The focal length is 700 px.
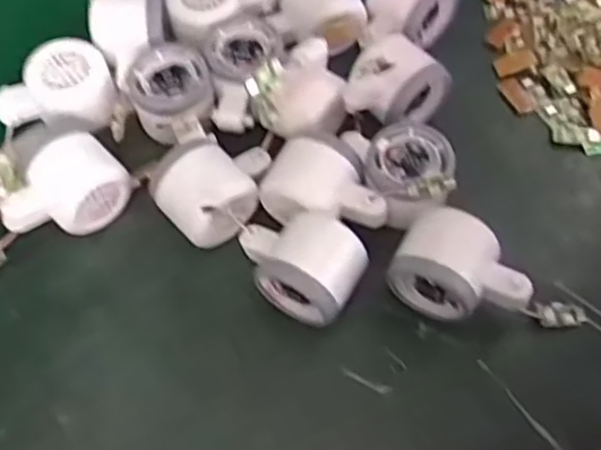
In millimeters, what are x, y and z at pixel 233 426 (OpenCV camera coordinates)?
(-43, 129, 449)

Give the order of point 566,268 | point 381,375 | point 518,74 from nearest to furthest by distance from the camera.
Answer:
point 381,375 < point 566,268 < point 518,74

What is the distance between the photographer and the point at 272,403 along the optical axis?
1.492 ft

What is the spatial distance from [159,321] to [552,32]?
0.381 meters

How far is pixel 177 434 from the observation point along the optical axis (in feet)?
1.458

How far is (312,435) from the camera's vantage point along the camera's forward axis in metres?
0.449

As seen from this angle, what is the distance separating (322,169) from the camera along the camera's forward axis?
47.0cm

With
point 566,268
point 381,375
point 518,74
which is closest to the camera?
point 381,375

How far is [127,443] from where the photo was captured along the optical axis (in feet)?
1.441

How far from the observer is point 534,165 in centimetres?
52.6

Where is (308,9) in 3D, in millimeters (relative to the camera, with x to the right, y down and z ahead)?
(6, -166, 541)

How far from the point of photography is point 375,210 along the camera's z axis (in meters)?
0.462

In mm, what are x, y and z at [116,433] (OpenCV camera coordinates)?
(-116, 131, 441)

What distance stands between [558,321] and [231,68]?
0.285 m

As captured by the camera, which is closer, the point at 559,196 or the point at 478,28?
the point at 559,196

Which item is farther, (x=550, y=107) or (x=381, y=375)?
(x=550, y=107)

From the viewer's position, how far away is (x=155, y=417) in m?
0.446

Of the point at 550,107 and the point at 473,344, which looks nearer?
the point at 473,344

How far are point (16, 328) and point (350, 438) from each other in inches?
9.22

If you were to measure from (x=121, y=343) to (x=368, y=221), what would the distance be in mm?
183

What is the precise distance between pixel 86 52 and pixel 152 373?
236mm

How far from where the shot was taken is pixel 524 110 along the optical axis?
1.780ft

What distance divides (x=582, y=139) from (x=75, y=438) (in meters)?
0.413
